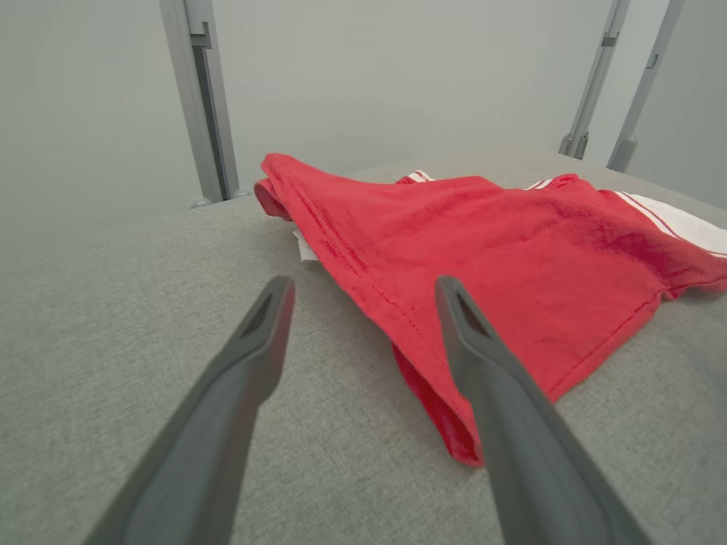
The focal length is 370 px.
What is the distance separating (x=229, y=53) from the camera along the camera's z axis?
1.754ft

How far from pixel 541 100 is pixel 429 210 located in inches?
37.74

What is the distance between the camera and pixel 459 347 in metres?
0.081

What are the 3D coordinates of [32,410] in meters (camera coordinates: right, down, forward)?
(-0.149, 0.063, 0.167)

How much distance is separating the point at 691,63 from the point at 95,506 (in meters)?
1.390

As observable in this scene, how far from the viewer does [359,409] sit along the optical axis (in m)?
0.173

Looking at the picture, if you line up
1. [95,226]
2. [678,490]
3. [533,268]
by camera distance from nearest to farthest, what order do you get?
[678,490] → [533,268] → [95,226]

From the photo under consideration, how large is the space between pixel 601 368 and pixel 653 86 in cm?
120.8

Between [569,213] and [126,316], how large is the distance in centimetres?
28.4

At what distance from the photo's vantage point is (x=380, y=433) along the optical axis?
164 millimetres

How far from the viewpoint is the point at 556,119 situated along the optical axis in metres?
1.042

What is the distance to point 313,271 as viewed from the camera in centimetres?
25.3

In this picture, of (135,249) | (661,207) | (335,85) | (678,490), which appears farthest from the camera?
(335,85)

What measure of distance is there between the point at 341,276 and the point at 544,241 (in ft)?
0.429

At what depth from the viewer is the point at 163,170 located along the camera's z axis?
57.2 centimetres

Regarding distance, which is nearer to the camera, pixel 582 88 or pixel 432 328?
pixel 432 328

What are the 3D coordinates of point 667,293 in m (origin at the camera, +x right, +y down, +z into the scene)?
(0.209, 0.015, 0.243)

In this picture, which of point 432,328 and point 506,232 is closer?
point 432,328

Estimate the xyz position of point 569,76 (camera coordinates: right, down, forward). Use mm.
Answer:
(568, -539, 971)

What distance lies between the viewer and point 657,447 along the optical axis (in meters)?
0.166

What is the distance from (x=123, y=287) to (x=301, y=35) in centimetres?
51.1

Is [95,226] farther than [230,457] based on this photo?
Yes

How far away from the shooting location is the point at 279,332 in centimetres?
8.8
